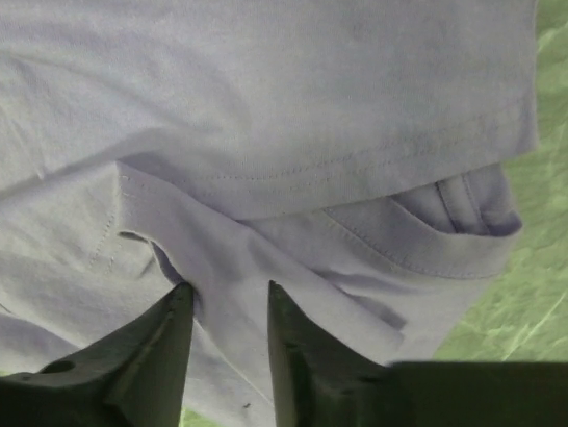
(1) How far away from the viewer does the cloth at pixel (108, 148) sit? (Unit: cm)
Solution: 15.6
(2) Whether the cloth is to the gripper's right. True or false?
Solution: false
